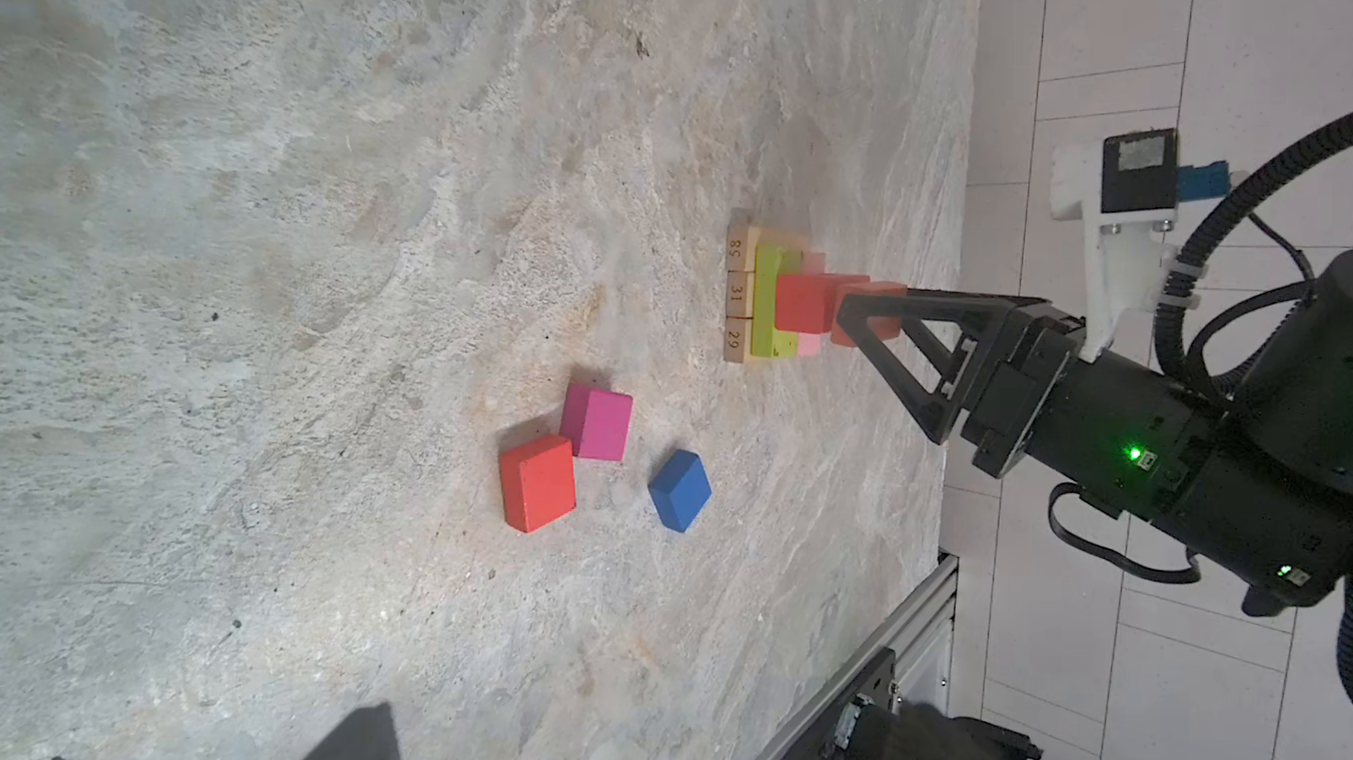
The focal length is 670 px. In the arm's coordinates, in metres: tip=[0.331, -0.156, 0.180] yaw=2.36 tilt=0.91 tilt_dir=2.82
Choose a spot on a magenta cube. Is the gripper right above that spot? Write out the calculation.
Magenta cube: at (593, 426)
Spot straight below the gripper: (211, 494)
Gap right in the picture ≈ 0.147 m
Gap up in the picture ≈ -0.002 m
Picture right, in the arm's axes = (cos(yaw), sin(yaw)) = (cos(2.36), sin(2.36)) = (-0.710, 0.704)
Picture up, in the arm's axes = (-sin(yaw), cos(yaw)) = (-0.704, -0.710)
Move = gap right * picture right + gap up * picture up = 0.147 * (-0.710, 0.704) + (-0.002) * (-0.704, -0.710) = (-0.103, 0.105) m
Goal = tip + move = (0.331, -0.156) + (-0.103, 0.105) = (0.228, -0.051) m
Length of the move = sqrt((-0.103)^2 + 0.105^2) = 0.147 m
Lined up (within 0.02 m)? 0.147 >= 0.02, so no
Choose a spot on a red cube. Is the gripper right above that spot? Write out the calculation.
Red cube: at (533, 468)
Spot straight below the gripper: (211, 494)
Gap right in the picture ≈ 0.112 m
Gap up in the picture ≈ -0.014 m (measured parallel to the ground, though from here the point appears above the landing spot)
Picture right, in the arm's axes = (cos(yaw), sin(yaw)) = (cos(2.36), sin(2.36)) = (-0.710, 0.704)
Picture up, in the arm's axes = (-sin(yaw), cos(yaw)) = (-0.704, -0.710)
Move = gap right * picture right + gap up * picture up = 0.112 * (-0.710, 0.704) + (-0.014) * (-0.704, -0.710) = (-0.070, 0.089) m
Goal = tip + move = (0.331, -0.156) + (-0.070, 0.089) = (0.261, -0.067) m
Length of the move = sqrt((-0.070)^2 + 0.089^2) = 0.113 m
Lined up (within 0.02 m)? 0.113 >= 0.02, so no
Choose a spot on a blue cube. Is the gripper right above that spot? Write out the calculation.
Blue cube: at (681, 488)
Spot straight below the gripper: (211, 494)
Gap right in the picture ≈ 0.213 m
Gap up in the picture ≈ -0.045 m
Picture right, in the arm's axes = (cos(yaw), sin(yaw)) = (cos(2.36), sin(2.36)) = (-0.710, 0.704)
Picture up, in the arm's axes = (-sin(yaw), cos(yaw)) = (-0.704, -0.710)
Move = gap right * picture right + gap up * picture up = 0.213 * (-0.710, 0.704) + (-0.045) * (-0.704, -0.710) = (-0.120, 0.182) m
Goal = tip + move = (0.331, -0.156) + (-0.120, 0.182) = (0.211, 0.026) m
Length of the move = sqrt((-0.120)^2 + 0.182^2) = 0.218 m
Lined up (within 0.02 m)? 0.218 >= 0.02, so no
